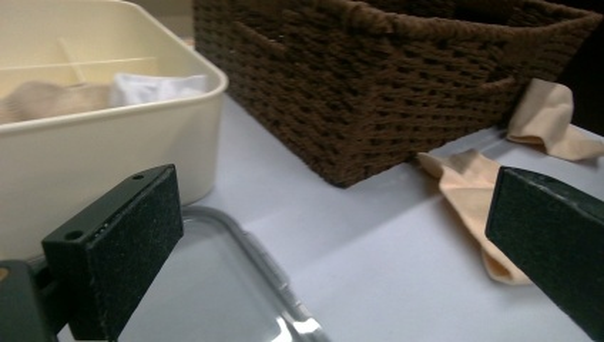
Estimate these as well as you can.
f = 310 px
Distance of the spot at (232, 245) from the lens?
A. 0.063 m
B. 0.175 m
C. 0.105 m
B. 0.175 m
Need depth of the spot at (475, 298) from the camera.
A. 0.351 m
B. 0.175 m
C. 0.087 m
B. 0.175 m
Is the gap between the camera and the spot at (32, 26) smaller than 0.1 m?
A. No
B. Yes
A. No
